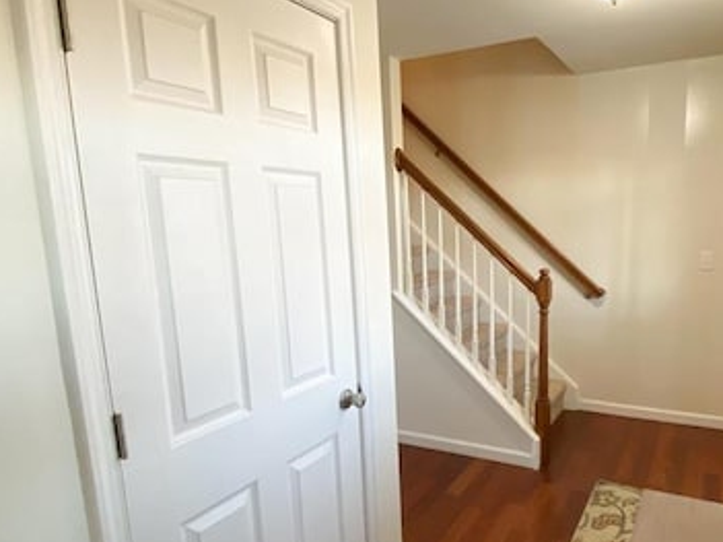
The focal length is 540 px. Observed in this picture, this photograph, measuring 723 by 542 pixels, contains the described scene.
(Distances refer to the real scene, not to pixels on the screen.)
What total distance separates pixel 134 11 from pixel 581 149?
10.0ft

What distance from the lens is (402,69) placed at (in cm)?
406

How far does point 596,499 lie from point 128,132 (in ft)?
8.22

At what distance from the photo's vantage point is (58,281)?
100 cm

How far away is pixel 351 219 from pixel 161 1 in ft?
2.24

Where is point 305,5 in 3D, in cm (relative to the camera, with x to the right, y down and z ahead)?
(-12, -67, 148)

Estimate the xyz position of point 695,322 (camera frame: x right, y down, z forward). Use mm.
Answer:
(2179, 335, 3181)

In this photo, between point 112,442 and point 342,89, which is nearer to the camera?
point 112,442

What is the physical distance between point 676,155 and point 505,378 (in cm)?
177

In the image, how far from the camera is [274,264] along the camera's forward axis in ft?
4.53

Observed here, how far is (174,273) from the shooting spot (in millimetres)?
1165

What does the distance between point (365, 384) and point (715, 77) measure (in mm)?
2907

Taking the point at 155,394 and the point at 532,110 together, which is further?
the point at 532,110

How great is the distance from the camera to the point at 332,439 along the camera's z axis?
1569 mm

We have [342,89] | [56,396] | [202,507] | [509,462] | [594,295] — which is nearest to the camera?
[56,396]

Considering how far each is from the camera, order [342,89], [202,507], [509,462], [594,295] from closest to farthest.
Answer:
[202,507] → [342,89] → [509,462] → [594,295]

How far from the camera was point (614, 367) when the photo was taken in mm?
3500

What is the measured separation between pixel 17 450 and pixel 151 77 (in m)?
0.70

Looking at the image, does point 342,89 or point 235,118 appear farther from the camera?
point 342,89

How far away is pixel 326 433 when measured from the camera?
1.54 meters

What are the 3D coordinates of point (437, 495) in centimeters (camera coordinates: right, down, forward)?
(41, 116, 267)

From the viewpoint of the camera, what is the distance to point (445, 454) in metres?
3.11

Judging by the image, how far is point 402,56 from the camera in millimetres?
3009
